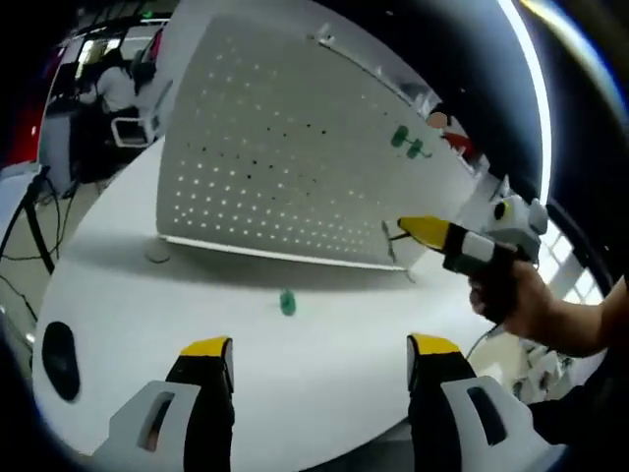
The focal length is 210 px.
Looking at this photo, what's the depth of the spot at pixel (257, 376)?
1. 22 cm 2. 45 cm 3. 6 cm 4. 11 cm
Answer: 1.
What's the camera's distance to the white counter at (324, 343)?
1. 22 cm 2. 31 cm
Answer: 2.
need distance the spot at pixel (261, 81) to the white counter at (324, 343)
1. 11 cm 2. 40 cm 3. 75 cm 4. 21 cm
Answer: 2.
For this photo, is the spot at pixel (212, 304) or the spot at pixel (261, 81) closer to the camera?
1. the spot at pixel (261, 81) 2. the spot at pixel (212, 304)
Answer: 1.
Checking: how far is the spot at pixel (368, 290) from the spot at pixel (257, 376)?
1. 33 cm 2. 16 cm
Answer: 1.
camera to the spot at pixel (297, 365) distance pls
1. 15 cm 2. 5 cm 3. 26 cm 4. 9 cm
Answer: 3.
